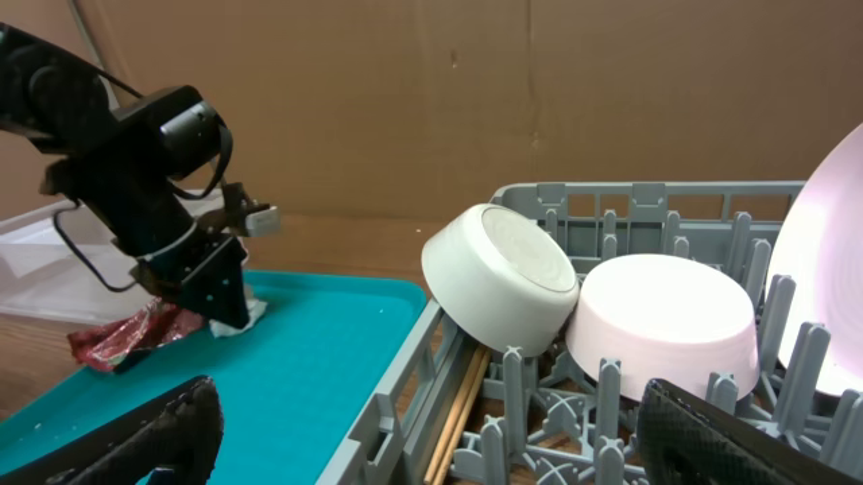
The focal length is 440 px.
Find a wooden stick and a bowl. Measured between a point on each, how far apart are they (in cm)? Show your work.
Wooden stick: pixel (456, 408), depth ≈ 29.0 cm
Bowl: pixel (499, 271), depth ≈ 26.7 cm
Difference across the image ≈ 9.6 cm
Depth difference = 29.0 - 26.7 = 2.3 cm
Distance = √(difference across the image² + depth difference²) = √(9.6² + 2.3²) = 9.9 cm
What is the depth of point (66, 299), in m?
0.528
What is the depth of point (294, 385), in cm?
37.8
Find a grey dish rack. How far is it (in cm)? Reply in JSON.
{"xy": [382, 456], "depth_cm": 20.9}
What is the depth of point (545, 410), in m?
0.300
